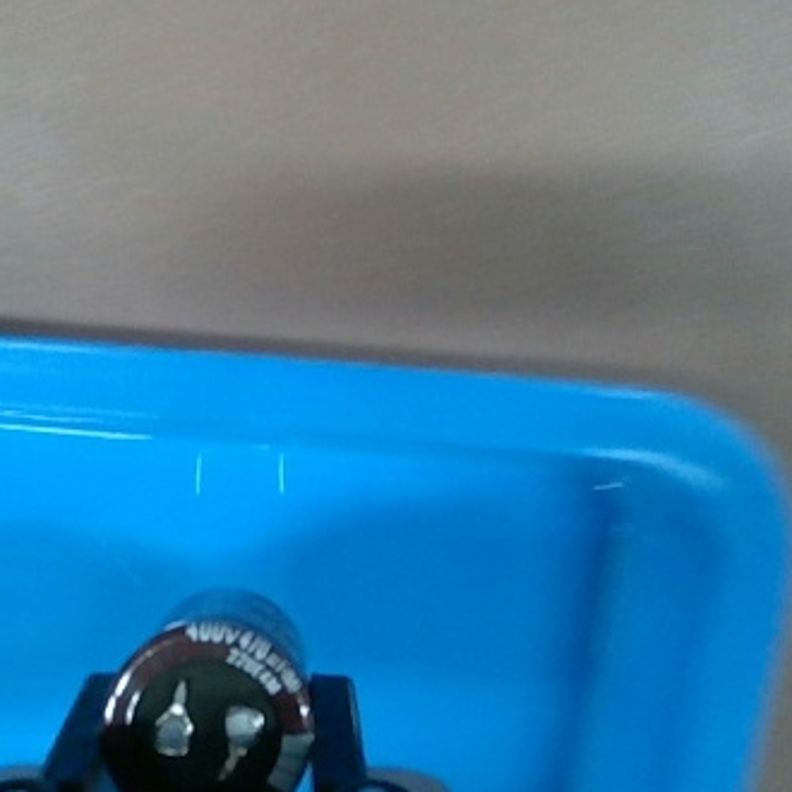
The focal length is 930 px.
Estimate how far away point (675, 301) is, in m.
0.205
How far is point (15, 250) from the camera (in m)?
0.202
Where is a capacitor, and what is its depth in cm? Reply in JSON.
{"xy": [212, 704], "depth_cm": 12.9}
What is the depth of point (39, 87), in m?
0.194
